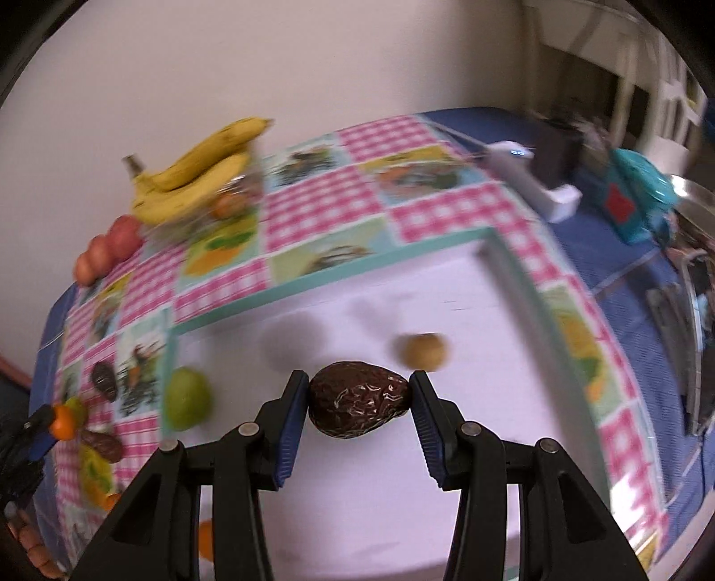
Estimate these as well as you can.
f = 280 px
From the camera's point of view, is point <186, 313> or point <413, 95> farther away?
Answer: Point <413, 95>.
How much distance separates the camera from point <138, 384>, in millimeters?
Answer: About 218 millimeters.
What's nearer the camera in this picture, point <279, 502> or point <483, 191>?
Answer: Point <279, 502>.
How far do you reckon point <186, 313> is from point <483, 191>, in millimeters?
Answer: About 323 millimeters.
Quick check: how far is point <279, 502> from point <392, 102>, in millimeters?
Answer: About 520 millimeters.
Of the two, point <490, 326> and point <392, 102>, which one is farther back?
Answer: Point <392, 102>.
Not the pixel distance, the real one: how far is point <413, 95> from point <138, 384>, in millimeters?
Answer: About 558 millimeters.
